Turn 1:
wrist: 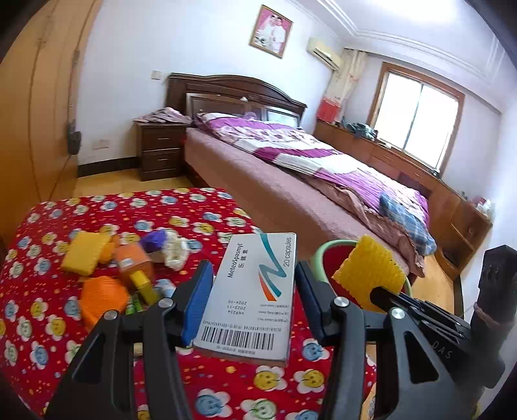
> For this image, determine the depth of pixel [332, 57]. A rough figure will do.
8 feet
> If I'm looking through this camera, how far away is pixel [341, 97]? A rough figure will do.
9 feet
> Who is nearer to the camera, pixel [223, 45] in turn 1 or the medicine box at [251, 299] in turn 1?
The medicine box at [251, 299] in turn 1
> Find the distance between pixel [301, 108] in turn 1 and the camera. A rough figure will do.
9 feet
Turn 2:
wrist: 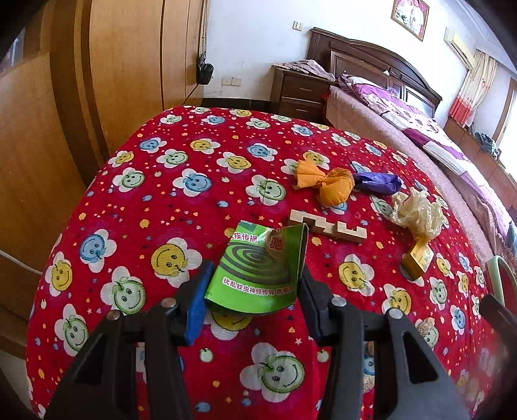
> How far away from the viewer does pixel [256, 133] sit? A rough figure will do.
1 foot
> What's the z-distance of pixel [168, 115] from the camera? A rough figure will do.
1 foot
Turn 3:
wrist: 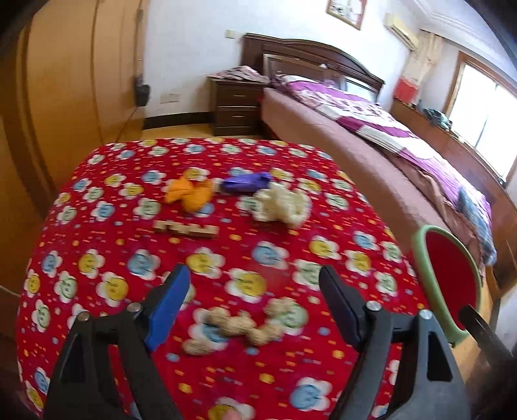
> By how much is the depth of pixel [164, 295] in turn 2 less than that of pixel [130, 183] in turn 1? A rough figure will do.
5 feet
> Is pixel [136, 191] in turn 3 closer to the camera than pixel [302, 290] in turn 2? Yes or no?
No
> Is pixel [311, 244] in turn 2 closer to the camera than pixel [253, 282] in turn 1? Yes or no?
No
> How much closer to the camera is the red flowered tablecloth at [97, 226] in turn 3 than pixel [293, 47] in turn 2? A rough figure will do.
4 feet
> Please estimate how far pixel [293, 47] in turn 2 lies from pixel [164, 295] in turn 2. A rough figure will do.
7 feet
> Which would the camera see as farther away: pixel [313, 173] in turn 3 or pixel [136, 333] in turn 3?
Pixel [313, 173] in turn 3
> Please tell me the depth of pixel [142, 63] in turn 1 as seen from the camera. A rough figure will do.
4 feet
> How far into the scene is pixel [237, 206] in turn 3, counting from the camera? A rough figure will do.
1 foot
